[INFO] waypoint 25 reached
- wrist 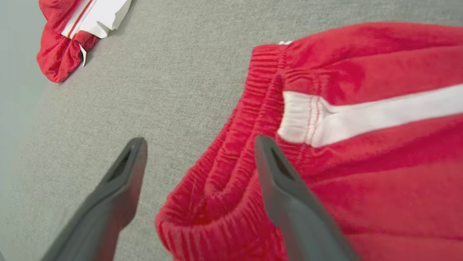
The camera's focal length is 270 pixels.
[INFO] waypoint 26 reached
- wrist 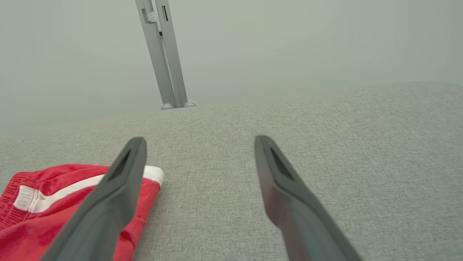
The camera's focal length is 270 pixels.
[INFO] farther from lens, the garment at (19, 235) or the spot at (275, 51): spot at (275, 51)
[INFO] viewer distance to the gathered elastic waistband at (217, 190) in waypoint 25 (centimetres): 13
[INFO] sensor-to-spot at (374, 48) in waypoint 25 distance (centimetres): 13
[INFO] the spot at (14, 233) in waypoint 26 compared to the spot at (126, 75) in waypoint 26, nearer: spot at (14, 233) in waypoint 26
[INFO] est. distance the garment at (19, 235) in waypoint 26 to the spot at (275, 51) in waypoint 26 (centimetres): 65
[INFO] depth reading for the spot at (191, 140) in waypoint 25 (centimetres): 20
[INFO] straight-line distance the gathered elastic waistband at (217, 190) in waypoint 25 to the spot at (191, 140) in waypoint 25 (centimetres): 8
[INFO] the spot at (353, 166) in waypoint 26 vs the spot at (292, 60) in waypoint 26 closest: spot at (353, 166) in waypoint 26
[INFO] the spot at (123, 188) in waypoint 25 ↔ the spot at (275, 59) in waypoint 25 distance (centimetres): 10
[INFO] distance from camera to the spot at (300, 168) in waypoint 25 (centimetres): 13
